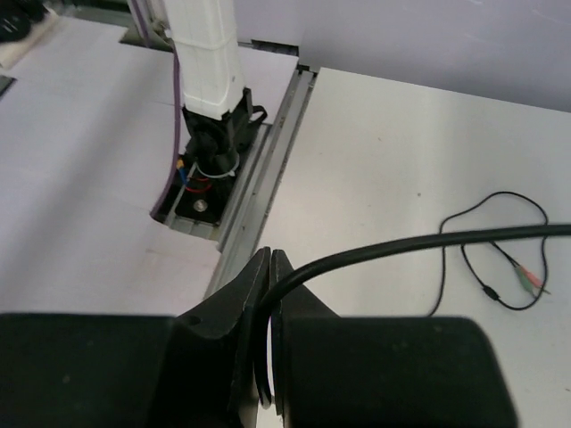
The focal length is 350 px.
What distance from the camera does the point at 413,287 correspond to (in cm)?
45.1

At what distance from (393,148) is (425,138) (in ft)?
0.196

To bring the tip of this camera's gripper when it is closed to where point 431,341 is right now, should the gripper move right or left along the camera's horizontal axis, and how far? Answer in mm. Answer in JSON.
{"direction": "right", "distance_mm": 20}

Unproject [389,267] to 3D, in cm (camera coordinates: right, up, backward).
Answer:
(13.8, -6.4, -46.6)

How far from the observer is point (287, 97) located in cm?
63.7

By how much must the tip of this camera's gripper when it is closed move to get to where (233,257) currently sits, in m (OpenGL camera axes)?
(-0.065, -0.035, -0.327)

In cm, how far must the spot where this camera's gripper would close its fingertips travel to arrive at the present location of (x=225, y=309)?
6.7

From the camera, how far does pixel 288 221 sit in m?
0.502

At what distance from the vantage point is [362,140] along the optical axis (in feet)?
1.898

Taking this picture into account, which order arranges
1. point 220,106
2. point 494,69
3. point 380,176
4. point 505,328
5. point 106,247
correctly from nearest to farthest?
point 220,106 → point 505,328 → point 106,247 → point 380,176 → point 494,69

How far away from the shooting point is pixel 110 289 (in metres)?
0.452

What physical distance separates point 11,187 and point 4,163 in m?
0.056

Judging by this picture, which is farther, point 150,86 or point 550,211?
point 150,86

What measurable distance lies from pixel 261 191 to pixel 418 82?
402mm

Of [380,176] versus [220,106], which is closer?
[220,106]

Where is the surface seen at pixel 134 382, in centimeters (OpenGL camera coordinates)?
(-1.3, -1.4, -3.0)

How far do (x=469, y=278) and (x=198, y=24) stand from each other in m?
0.436

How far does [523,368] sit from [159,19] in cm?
82.1

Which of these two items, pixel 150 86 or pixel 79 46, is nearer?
pixel 150 86

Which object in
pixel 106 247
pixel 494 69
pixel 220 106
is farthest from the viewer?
pixel 494 69

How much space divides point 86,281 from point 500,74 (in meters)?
0.755

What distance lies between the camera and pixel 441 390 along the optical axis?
0.096ft

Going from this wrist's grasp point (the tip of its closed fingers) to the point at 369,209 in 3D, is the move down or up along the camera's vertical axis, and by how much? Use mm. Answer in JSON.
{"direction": "up", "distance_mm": 30}

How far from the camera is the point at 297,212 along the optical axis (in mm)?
510

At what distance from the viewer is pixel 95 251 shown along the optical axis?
18.98 inches

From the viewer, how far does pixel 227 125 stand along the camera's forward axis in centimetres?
41.8

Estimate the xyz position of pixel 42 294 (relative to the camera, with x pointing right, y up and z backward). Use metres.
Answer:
(-0.317, -0.098, -0.449)
